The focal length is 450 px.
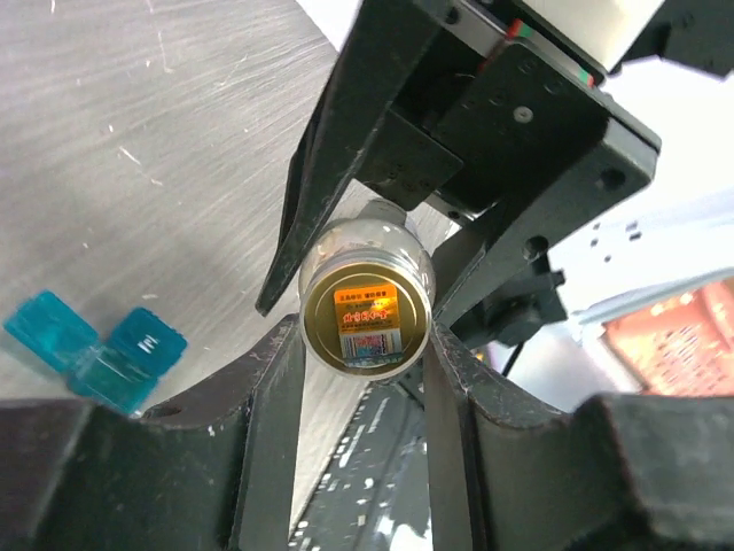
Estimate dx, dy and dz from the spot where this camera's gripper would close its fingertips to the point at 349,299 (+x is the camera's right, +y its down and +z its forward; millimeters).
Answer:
(-3, -11, -18)

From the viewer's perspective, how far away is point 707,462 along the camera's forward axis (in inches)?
1.55

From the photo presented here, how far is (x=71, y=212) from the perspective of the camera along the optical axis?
290 millimetres

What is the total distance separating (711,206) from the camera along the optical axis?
341 millimetres

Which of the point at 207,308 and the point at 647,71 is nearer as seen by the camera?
the point at 207,308

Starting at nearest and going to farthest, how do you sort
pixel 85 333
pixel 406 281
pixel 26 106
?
pixel 406 281
pixel 85 333
pixel 26 106

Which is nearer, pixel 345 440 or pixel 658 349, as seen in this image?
pixel 345 440

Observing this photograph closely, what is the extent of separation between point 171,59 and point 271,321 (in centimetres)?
25.8

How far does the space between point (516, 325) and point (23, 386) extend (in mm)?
340

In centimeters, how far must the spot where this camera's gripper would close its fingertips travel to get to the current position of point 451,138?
7.7

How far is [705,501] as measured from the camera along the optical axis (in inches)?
1.54

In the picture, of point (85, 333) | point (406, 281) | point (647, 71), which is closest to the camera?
point (406, 281)

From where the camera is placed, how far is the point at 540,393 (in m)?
0.09

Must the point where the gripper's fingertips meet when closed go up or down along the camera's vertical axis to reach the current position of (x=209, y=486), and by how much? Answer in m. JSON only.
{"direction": "down", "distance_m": 0.018}

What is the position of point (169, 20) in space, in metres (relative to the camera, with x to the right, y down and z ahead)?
(-0.188, -0.244, 0.422)

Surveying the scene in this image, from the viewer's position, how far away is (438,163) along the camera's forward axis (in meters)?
0.18

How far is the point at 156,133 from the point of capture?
359 mm

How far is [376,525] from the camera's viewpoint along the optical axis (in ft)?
1.12

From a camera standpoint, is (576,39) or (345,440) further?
(345,440)

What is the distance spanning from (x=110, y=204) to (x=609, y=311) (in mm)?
703

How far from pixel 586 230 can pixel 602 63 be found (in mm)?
266

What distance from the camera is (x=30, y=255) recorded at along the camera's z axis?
0.26 metres

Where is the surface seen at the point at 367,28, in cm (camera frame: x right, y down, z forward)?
(0.0, -7.0, 12.5)

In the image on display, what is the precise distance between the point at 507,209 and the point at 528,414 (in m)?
0.10

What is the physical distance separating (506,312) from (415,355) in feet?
0.89

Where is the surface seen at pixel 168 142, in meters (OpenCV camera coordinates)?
(-0.162, -0.109, 0.362)

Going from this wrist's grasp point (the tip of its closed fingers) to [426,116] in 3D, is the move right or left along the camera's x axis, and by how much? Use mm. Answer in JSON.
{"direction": "right", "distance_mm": 24}
